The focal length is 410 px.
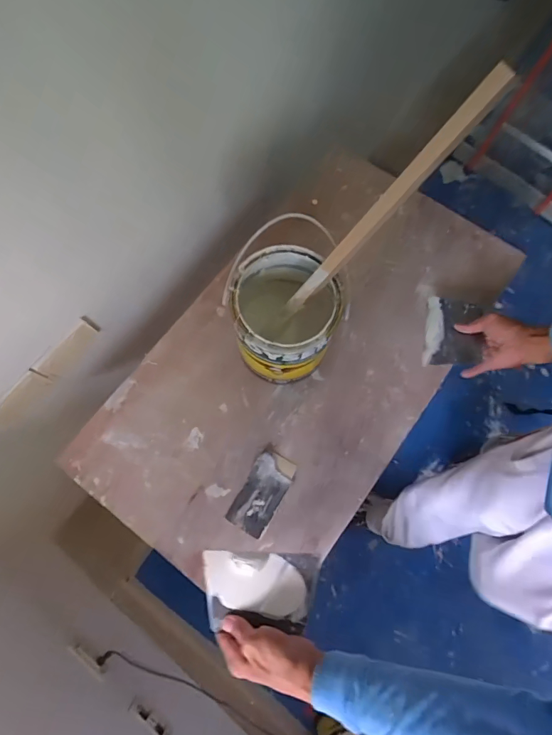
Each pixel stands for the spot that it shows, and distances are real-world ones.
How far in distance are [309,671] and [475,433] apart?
1.06 metres

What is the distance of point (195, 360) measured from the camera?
76.4 cm

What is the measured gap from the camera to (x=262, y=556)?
1.710 ft

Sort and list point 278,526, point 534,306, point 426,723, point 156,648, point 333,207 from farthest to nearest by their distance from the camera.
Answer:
point 534,306, point 156,648, point 333,207, point 278,526, point 426,723

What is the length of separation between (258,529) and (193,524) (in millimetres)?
110

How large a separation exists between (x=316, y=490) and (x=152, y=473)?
0.29m

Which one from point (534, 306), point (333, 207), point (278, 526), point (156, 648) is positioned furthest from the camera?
point (534, 306)

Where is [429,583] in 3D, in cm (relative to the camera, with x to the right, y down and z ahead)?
(47.5, 67.1, 126.2)

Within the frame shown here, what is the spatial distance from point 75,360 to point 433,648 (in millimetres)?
1284

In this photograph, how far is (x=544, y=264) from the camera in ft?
5.02

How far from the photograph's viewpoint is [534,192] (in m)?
1.56

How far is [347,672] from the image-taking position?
0.43m

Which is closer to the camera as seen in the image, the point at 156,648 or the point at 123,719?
the point at 123,719

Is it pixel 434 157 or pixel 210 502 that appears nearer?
pixel 434 157

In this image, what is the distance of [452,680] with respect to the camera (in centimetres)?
40.4

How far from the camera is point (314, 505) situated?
698 mm

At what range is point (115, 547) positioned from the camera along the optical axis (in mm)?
1252

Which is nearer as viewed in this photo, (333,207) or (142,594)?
(333,207)

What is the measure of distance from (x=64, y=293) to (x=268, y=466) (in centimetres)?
48.8

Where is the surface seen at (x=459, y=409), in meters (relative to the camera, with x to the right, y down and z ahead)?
(0.632, 0.146, 1.407)

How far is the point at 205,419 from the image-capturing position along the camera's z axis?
737mm

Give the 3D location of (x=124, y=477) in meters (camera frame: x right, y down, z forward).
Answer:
(-0.263, 0.191, 0.710)

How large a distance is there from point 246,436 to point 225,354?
0.16 meters
